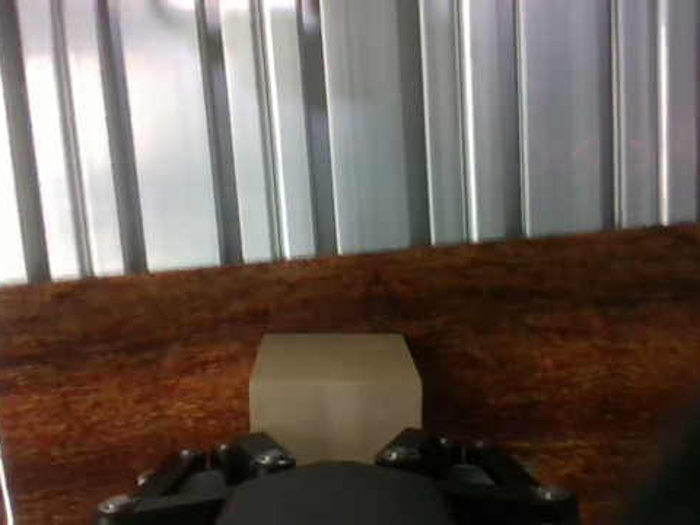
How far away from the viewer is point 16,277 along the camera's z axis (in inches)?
10.86

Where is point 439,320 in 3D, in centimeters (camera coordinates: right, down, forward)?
(3.8, 2.5, 28.0)

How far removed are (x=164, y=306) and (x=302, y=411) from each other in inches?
4.43

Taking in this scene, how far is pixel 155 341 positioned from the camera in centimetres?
27.9

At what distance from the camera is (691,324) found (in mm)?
283

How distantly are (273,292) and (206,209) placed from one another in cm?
4.5

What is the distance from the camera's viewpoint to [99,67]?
26.7 centimetres

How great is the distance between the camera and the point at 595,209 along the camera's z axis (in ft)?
0.910

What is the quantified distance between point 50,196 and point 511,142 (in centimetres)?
19.2

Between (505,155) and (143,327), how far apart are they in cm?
16.8

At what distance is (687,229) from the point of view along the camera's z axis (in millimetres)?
277

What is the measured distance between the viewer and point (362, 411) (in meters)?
0.187

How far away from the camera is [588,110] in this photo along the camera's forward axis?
0.272 metres

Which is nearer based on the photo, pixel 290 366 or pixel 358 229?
pixel 290 366

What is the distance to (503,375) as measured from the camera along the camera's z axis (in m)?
0.284

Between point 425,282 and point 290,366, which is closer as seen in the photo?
point 290,366

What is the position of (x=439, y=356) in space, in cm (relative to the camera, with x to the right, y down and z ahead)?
(3.8, 4.0, 28.3)

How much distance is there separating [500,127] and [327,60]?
0.077m

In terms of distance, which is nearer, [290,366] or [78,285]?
[290,366]

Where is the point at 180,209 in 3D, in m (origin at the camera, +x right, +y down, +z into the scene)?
(-0.071, -0.022, 0.275)

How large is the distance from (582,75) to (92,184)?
206 millimetres
